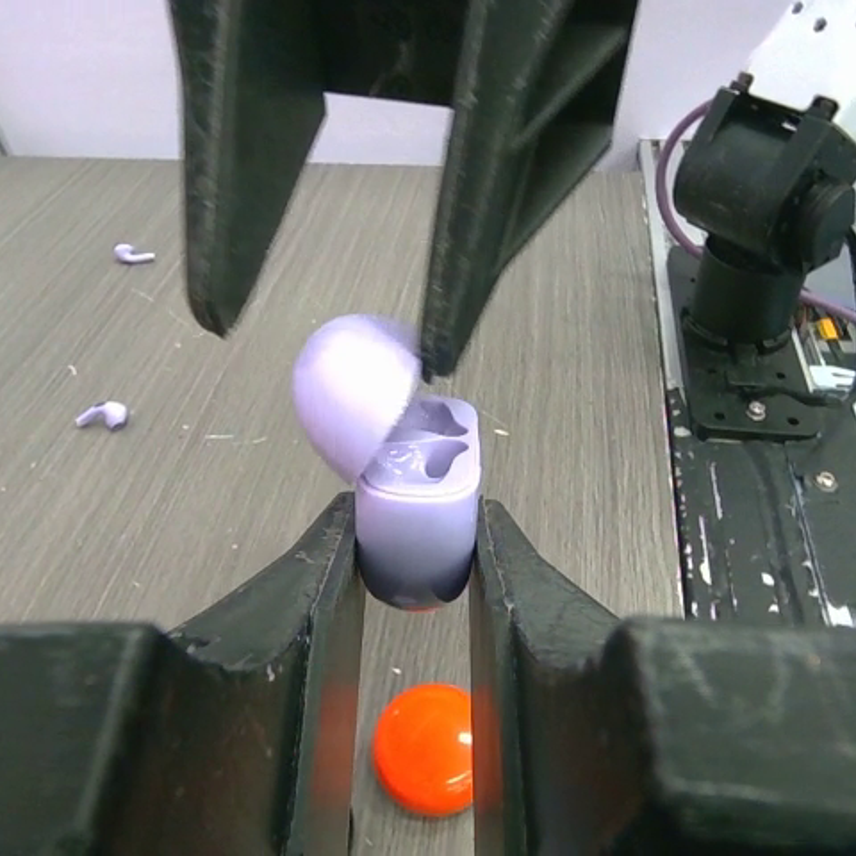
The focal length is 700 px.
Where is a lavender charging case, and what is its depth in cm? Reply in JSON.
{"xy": [407, 446], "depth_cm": 12.1}
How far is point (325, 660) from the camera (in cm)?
8.4
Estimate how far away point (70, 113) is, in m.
0.748
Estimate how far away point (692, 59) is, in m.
0.623
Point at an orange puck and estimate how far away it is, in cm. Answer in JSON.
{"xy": [423, 735], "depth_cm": 27.1}
